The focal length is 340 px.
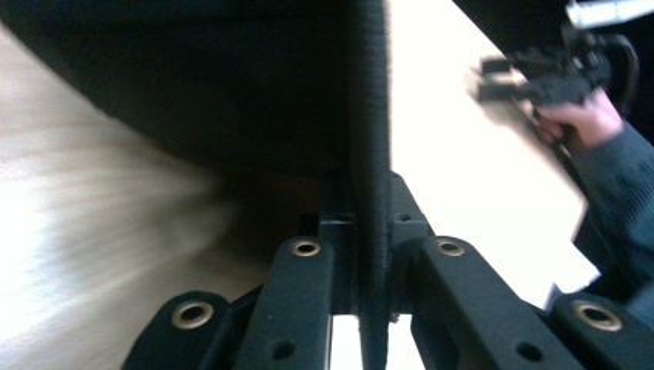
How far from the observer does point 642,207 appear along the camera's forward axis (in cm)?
38.6

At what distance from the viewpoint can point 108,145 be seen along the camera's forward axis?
16.2cm

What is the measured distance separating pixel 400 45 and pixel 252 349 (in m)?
0.397

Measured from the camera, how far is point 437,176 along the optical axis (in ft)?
0.923

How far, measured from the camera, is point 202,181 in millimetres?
177

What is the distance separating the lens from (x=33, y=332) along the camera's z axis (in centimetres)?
11.6

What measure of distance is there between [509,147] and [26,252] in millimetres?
421

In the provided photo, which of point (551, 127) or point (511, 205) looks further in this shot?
point (551, 127)

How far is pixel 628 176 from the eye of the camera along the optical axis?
38.9 cm

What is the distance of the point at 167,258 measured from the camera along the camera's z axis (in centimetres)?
14.9

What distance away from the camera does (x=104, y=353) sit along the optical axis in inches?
4.78

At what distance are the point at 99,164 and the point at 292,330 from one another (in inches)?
5.83

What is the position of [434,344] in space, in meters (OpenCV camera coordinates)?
(0.023, 0.034, 0.070)

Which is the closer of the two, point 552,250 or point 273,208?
point 273,208

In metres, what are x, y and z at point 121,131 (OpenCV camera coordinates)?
(-0.104, -0.027, 0.169)

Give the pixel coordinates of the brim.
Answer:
(369, 116)

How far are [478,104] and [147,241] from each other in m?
0.392
